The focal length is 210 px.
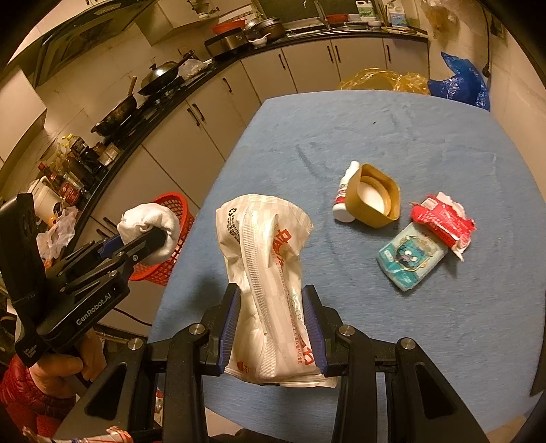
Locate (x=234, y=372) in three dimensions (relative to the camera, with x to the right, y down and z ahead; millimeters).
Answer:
(-20, 80, 101)

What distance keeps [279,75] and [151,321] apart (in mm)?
1866

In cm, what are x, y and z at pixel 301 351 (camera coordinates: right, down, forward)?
(1.8, 6.2, 9.9)

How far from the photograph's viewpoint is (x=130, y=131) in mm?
829

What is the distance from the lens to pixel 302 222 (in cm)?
13.2

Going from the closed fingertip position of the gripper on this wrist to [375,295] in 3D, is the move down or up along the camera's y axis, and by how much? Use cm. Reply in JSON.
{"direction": "down", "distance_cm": 2.8}

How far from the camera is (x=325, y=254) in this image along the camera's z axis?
0.788 ft

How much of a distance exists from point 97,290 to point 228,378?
0.177 metres

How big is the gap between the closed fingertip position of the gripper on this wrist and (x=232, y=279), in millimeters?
25

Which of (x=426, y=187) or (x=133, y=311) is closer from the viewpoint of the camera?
(x=426, y=187)

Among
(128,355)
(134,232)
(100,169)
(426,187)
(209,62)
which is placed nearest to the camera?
(128,355)

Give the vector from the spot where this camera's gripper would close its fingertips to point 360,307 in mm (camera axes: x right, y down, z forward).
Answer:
(95, 39, 66)

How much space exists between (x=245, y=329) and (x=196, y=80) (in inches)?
55.25

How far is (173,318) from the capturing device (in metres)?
0.261

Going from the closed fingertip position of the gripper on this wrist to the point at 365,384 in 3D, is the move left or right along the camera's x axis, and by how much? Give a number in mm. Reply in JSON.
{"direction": "right", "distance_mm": 28}

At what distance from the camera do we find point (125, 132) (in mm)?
842

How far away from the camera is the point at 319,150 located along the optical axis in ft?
1.101

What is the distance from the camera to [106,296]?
0.328ft

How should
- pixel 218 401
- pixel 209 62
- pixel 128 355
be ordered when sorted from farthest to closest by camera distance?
pixel 209 62, pixel 218 401, pixel 128 355

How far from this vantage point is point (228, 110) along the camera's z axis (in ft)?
4.068

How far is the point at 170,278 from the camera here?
30.0 centimetres

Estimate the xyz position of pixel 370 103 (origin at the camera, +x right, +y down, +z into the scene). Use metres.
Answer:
(0.238, -0.307, 0.373)

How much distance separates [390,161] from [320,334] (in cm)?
30.8

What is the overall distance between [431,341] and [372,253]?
12.5 centimetres

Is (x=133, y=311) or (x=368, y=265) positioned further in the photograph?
(x=133, y=311)

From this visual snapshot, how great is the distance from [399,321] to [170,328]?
0.290m

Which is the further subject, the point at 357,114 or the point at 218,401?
the point at 357,114
